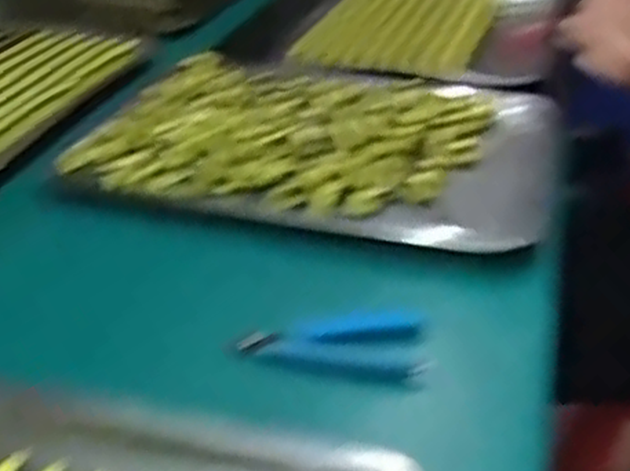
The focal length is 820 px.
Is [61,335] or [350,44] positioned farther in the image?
[350,44]

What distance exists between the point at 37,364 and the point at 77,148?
0.228m

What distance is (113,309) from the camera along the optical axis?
1.732 feet

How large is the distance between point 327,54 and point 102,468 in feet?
2.268

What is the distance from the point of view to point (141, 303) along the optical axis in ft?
1.739

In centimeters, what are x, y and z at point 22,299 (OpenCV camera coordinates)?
(-18.7, 4.1, 52.7)

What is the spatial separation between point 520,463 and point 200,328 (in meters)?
0.210

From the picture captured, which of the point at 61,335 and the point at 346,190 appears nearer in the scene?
the point at 61,335

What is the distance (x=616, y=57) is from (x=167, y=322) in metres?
0.539

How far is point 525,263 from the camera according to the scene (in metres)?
0.582

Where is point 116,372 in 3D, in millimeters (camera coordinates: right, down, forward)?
(-120, 83, 500)

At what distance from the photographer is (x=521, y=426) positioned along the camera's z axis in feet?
1.466

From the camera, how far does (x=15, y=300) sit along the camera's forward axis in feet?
1.729

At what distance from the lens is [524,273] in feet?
1.864

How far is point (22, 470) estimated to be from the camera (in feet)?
1.290

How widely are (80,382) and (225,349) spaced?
8.8cm

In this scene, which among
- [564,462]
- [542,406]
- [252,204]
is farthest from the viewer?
[564,462]

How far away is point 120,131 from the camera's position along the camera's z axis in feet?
2.249

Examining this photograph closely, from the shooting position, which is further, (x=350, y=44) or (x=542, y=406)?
(x=350, y=44)

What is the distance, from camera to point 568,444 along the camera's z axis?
1301 millimetres

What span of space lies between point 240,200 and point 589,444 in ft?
2.953

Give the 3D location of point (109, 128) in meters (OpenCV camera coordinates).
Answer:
(-0.171, -0.089, 0.684)

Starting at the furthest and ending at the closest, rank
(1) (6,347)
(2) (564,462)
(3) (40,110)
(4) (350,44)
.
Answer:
(2) (564,462), (4) (350,44), (3) (40,110), (1) (6,347)
